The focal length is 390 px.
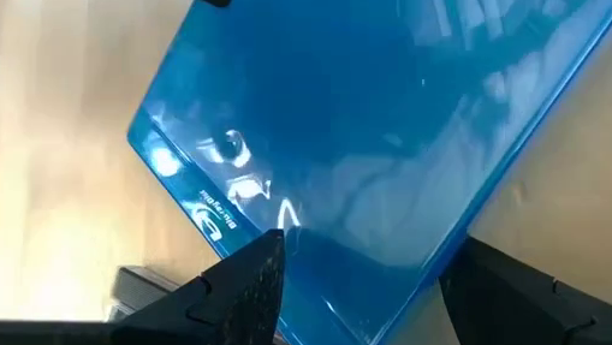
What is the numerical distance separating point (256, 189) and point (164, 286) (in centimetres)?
5.0

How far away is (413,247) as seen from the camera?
0.097m

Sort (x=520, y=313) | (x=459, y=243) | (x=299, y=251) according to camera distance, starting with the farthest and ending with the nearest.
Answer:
1. (x=299, y=251)
2. (x=459, y=243)
3. (x=520, y=313)

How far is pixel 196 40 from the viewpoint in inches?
5.65

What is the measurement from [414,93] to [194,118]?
79mm

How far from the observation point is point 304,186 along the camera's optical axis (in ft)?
0.378

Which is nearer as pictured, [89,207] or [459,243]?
[459,243]

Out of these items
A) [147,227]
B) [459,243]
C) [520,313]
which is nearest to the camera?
[520,313]

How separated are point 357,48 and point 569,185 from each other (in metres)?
0.063

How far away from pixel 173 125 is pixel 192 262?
5.1 cm

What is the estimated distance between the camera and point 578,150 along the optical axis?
82 mm

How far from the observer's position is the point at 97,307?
15.5 cm

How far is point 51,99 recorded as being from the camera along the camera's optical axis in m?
0.192

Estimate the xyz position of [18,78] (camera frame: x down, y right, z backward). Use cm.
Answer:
(-5.0, -15.5, -21.2)

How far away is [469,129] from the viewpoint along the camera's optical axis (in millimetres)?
94

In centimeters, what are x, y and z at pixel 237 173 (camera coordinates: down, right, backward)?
(0.0, -2.2, -12.9)

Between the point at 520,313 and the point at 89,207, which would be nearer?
the point at 520,313

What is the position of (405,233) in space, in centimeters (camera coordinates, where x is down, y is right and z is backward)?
(1.6, 2.5, -9.8)

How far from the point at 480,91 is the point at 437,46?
17 mm

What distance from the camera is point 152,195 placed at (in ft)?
0.493

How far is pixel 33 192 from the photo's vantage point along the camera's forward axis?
0.188m

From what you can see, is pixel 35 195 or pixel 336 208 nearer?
pixel 336 208

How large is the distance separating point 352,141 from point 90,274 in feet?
0.406
